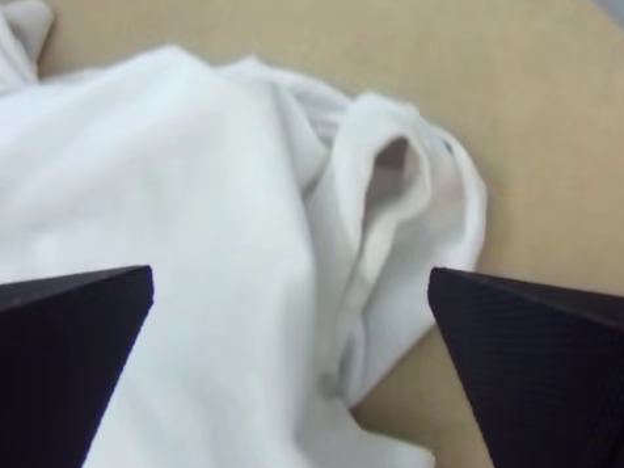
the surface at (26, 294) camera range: 63 millimetres
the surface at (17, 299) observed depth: 59 millimetres
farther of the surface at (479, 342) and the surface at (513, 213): The surface at (513, 213)
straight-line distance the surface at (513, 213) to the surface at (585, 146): 64 millimetres
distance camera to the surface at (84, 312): 75 millimetres
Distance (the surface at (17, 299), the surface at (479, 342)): 86 millimetres
